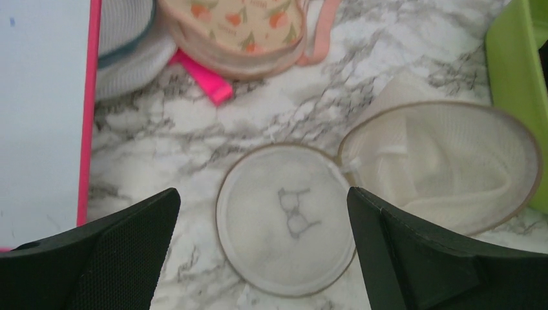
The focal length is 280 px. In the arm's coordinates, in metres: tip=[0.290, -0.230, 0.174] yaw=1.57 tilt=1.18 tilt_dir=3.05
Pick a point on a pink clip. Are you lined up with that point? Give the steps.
Pink clip: at (214, 85)
Going straight down, the gripper lands at: (236, 218)
Gap right in the image ≈ -0.032 m
Gap up in the image ≈ 0.145 m
Image right, in the arm's axes = (cos(yaw), sin(yaw)) = (cos(1.57), sin(1.57)) = (0.001, 1.000)
Image up, in the arm's axes = (-sin(yaw), cos(yaw)) = (-1.000, 0.001)
Move = gap right * image right + gap up * image up = -0.032 * (0.001, 1.000) + 0.145 * (-1.000, 0.001) = (-0.145, -0.032) m
Target = tip + move = (0.290, -0.230) + (-0.145, -0.032) = (0.145, -0.262) m
Distance to move = sqrt((-0.145)^2 + (-0.032)^2) = 0.148 m
Lined up (within 0.02 m)? 0.148 >= 0.02, so no
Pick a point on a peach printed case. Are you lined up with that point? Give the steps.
Peach printed case: at (242, 35)
Going straight down, the gripper lands at: (236, 218)
Gap right in the image ≈ -0.004 m
Gap up in the image ≈ 0.199 m
Image right, in the arm's axes = (cos(yaw), sin(yaw)) = (cos(1.57), sin(1.57)) = (0.001, 1.000)
Image up, in the arm's axes = (-sin(yaw), cos(yaw)) = (-1.000, 0.001)
Move = gap right * image right + gap up * image up = -0.004 * (0.001, 1.000) + 0.199 * (-1.000, 0.001) = (-0.199, -0.004) m
Target = tip + move = (0.290, -0.230) + (-0.199, -0.004) = (0.091, -0.234) m
Distance to move = sqrt((-0.199)^2 + (-0.004)^2) = 0.199 m
Lined up (within 0.02 m)? 0.199 >= 0.02, so no
